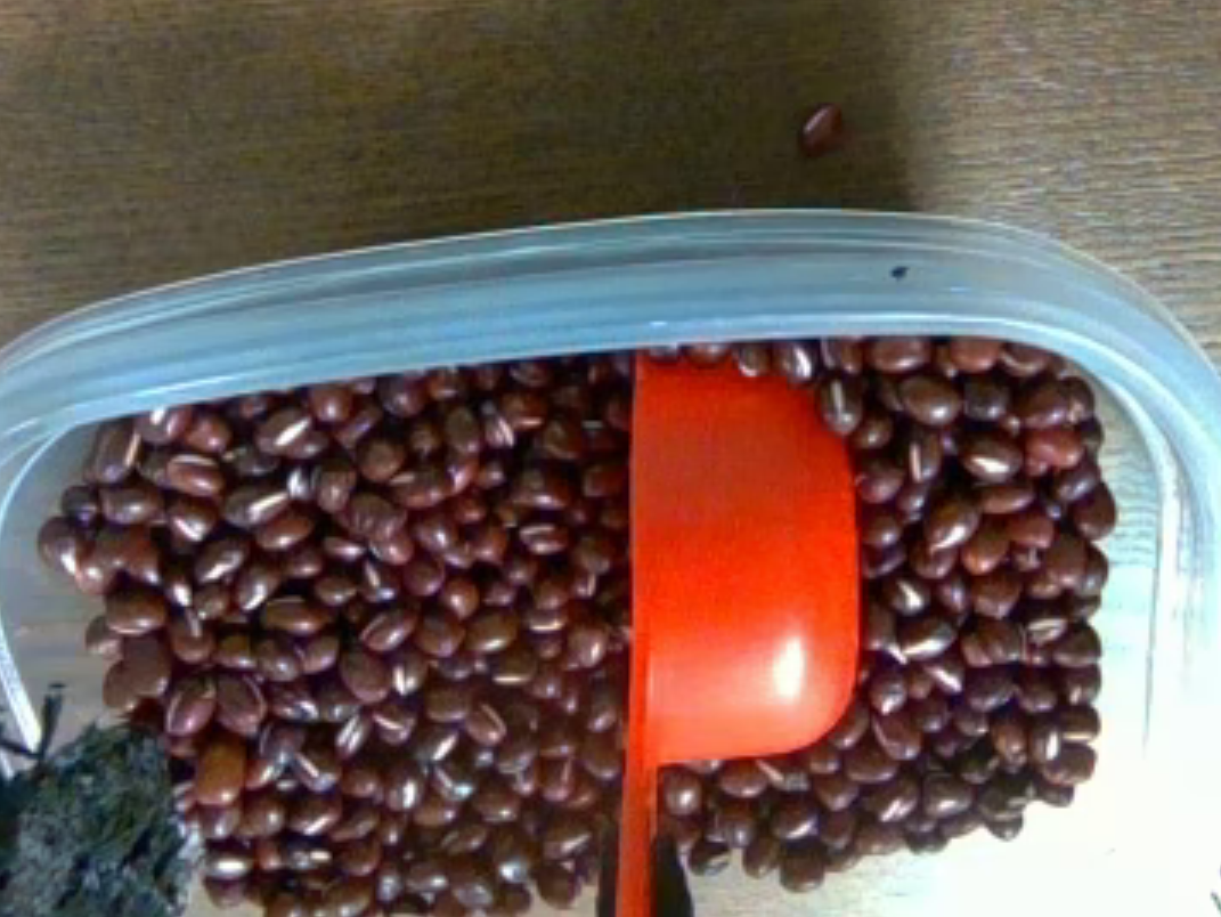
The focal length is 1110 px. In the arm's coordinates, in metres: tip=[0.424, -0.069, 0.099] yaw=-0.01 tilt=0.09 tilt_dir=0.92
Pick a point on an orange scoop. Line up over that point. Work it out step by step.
Orange scoop: pixel (743, 473)
Where the gripper would land: (704, 548)
Gap right in the image ≈ 0.005 m
Gap up in the image ≈ 0.007 m
Image right, in the arm's axes = (cos(yaw), sin(yaw)) = (cos(-0.01), sin(-0.01)) = (1.000, -0.010)
Image up, in the arm's axes = (-sin(yaw), cos(yaw)) = (0.010, 1.000)
Move = gap right · image right + gap up · image up = 0.005 · (1.000, -0.010) + 0.007 · (0.010, 1.000) = (0.005, 0.007) m
Goal = tip + move = (0.424, -0.069) + (0.005, 0.007) = (0.429, -0.062) m
Length of the move = √(0.005² + 0.007²) = 0.009 m
Already lined up (within 0.02 m)? 0.009 < 0.02, so yes
